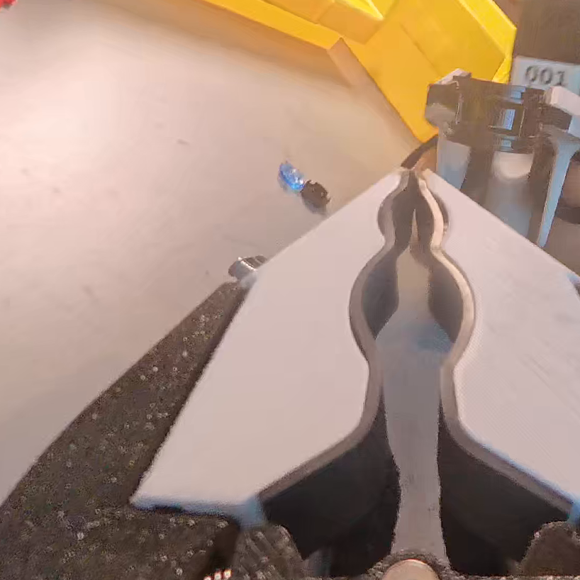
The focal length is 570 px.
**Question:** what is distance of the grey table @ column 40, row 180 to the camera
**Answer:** Approximately 21.1 cm.

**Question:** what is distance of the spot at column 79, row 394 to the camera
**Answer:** Approximately 17.5 cm.

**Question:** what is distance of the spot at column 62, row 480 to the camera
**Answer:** Approximately 7.6 cm.

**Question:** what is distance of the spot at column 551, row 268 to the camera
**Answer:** Approximately 9.2 cm.

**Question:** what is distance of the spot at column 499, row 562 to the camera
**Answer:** Approximately 20.1 cm.

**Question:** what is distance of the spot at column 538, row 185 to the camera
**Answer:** Approximately 23.8 cm.

